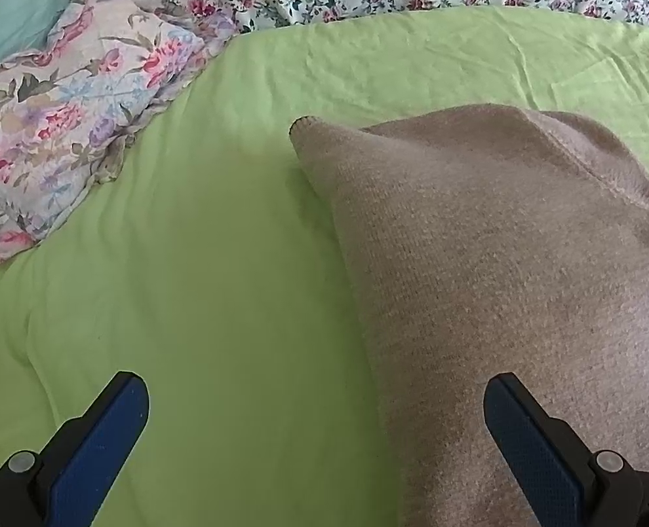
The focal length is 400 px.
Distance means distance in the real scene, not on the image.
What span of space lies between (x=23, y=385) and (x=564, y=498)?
0.34 meters

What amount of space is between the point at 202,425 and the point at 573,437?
0.662 feet

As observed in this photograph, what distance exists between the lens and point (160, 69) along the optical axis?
45.6cm

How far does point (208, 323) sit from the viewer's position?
0.27 m

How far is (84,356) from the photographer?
0.26 meters

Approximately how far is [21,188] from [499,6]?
26.06 inches

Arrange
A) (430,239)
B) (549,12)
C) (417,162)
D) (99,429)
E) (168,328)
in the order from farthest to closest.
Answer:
(549,12) → (168,328) → (417,162) → (430,239) → (99,429)

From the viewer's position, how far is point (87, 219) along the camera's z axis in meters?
0.38

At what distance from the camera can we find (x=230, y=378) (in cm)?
23.6

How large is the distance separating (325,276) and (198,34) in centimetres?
47.1

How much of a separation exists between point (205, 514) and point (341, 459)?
0.08 meters

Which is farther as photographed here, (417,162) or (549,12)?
(549,12)

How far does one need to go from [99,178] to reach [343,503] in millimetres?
419

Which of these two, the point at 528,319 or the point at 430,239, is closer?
the point at 528,319

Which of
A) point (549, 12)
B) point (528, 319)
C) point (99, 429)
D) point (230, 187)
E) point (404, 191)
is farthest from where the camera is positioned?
point (549, 12)

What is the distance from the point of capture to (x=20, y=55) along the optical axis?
356 millimetres

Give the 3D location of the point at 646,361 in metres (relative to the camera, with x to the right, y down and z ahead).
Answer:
(0.158, 0.049, 0.148)

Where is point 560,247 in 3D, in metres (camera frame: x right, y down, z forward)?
(0.116, -0.007, 0.176)

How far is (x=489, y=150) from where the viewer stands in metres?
0.26

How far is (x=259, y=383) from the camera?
0.23m

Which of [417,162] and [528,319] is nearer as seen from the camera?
[528,319]

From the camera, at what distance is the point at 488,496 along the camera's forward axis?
132 mm

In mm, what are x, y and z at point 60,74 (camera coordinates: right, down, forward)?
(-325, -233, 381)
